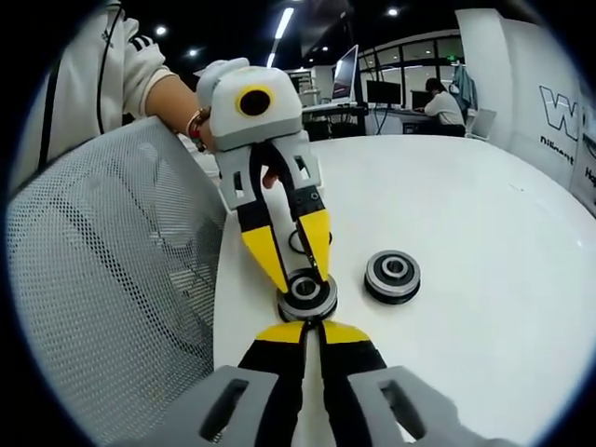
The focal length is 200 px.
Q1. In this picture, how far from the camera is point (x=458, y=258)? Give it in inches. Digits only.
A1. 5.7

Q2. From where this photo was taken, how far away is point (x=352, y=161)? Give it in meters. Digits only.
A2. 0.381

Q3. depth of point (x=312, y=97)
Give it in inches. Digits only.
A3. 144.3

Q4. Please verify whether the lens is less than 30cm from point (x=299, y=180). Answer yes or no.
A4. yes

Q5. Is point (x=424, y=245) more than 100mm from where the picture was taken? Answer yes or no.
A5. yes

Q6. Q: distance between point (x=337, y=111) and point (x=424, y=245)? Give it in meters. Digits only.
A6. 0.648

